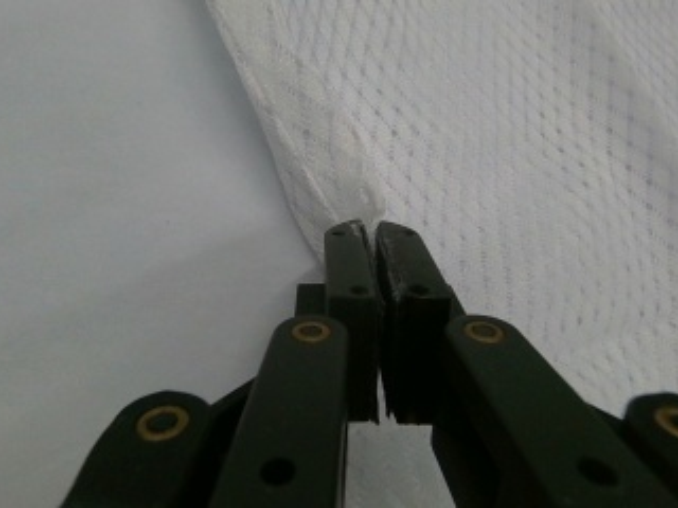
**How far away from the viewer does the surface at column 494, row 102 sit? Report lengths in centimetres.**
approximately 14.7 cm

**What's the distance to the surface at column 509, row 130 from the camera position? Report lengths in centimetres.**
approximately 14.6 cm

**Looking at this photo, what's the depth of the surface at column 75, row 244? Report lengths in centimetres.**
approximately 9.9 cm

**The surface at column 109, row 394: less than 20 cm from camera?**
yes

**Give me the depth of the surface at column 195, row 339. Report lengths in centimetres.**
approximately 10.1 cm

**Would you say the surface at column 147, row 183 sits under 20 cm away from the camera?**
yes

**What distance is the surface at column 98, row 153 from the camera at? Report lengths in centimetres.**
approximately 10.6 cm

